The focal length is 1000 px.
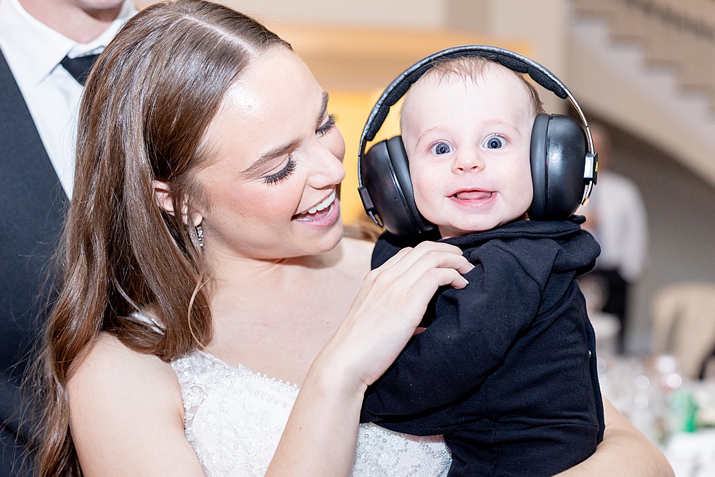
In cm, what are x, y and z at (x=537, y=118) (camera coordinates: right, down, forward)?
(26, -18, 146)

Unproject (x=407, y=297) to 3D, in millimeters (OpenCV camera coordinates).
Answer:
(62, 72, 1233)

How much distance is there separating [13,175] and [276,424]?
0.59 m

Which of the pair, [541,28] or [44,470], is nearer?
[44,470]

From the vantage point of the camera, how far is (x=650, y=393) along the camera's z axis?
3485 mm

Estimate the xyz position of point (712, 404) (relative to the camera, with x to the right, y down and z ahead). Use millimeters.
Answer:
(1274, 594, 3534)

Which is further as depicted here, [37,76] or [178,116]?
[37,76]

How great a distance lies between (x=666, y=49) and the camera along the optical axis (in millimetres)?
10575

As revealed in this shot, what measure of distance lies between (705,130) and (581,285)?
324 centimetres

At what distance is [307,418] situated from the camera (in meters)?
1.20

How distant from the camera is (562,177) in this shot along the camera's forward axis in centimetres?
140

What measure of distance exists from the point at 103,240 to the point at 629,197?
663 centimetres

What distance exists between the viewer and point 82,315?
1.45m

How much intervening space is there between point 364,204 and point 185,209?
0.27m

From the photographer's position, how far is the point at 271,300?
5.32 ft

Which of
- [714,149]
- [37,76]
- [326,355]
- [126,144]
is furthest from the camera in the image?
[714,149]

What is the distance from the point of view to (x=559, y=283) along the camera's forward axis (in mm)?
1358

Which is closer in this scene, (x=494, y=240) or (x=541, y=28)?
(x=494, y=240)

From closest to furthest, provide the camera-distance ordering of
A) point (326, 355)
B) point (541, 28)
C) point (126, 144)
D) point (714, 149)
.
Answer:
1. point (326, 355)
2. point (126, 144)
3. point (541, 28)
4. point (714, 149)

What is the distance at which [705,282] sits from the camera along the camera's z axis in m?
11.3

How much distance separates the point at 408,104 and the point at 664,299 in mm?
6454

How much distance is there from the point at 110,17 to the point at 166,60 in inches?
17.7

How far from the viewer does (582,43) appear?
32.0 ft
